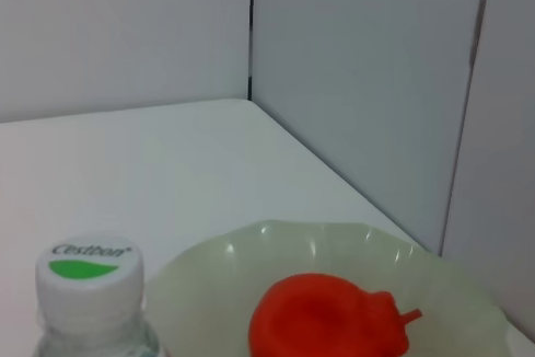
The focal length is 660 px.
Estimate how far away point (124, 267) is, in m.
0.205
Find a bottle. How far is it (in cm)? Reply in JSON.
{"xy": [91, 322], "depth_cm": 20.2}
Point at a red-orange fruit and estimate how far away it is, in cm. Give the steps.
Location: (327, 337)
Endpoints: (248, 340), (408, 340)
Span in pixels = 408 - 248 = 160 px
Actual span ≈ 9.0 cm
Depth = focal length * actual span / span in pixels = 660 * 9.0 / 160 = 37.1 cm
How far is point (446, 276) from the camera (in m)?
0.432
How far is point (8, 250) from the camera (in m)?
0.514
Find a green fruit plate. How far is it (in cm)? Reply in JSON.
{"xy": [453, 295], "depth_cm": 41.9}
